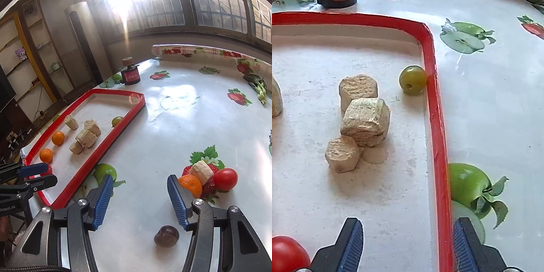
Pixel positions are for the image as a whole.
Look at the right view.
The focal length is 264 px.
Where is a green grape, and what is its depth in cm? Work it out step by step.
Location: (413, 80)
Edges: (398, 80), (426, 80)
Apparent size = 426 - 398 = 28 px
Real size ~ 2.6 cm
Depth = focal length * real size / apparent size = 264 * 2.6 / 28 = 24.5 cm
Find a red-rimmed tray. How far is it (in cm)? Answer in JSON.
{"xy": [436, 116], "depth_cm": 20.6}
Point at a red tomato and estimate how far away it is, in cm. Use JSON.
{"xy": [282, 259], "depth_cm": 12.6}
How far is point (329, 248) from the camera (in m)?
0.093
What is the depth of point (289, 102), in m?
0.220
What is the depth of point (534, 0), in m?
0.478
